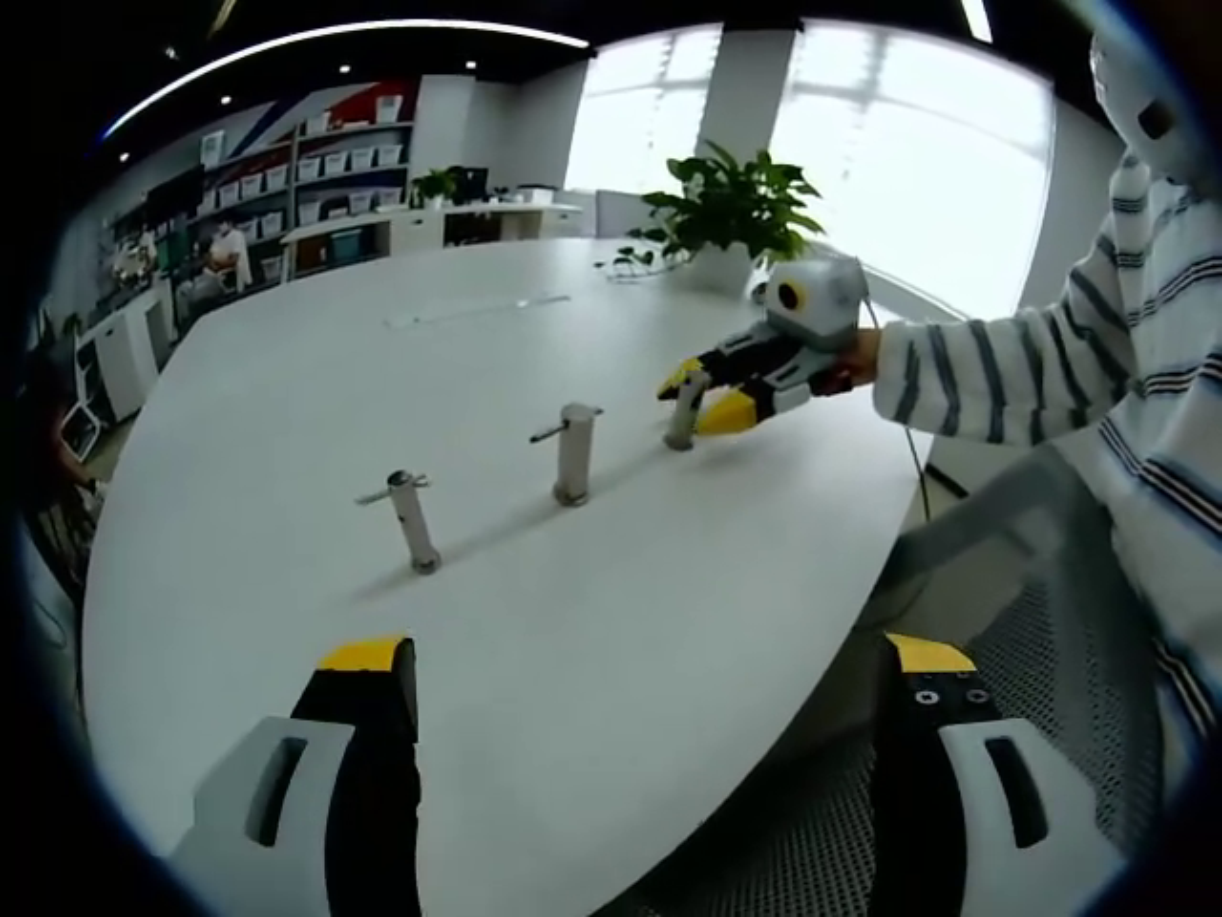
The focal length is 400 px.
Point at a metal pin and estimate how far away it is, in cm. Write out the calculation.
Location: (697, 381)
Opposite edges: (675, 450), (699, 371)
Apparent span = sqrt((699 - 675)^2 + (450 - 371)^2) = 83 px
Actual span: about 6.9 cm
Distance from the camera = focal length * actual span / apparent span = 400 * 6.9 / 83 = 33.3 cm
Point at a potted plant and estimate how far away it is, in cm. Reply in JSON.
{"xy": [736, 218], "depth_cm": 74.5}
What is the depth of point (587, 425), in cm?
23.2
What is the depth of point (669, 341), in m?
0.53
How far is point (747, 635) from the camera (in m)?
0.21
